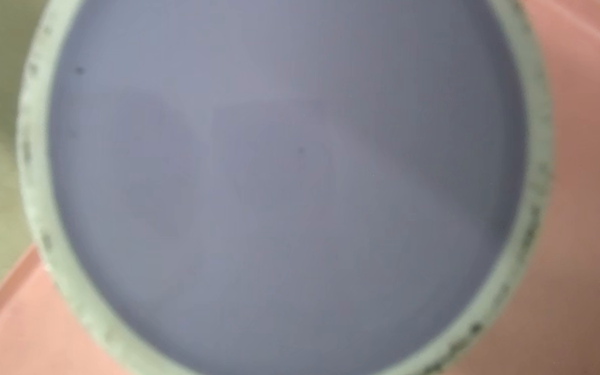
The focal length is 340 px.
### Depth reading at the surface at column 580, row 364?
The surface at column 580, row 364 sits about 18.0 centimetres away.

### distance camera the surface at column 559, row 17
Maybe 19.4 centimetres.

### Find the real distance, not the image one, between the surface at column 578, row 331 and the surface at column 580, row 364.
1.4 centimetres or so.

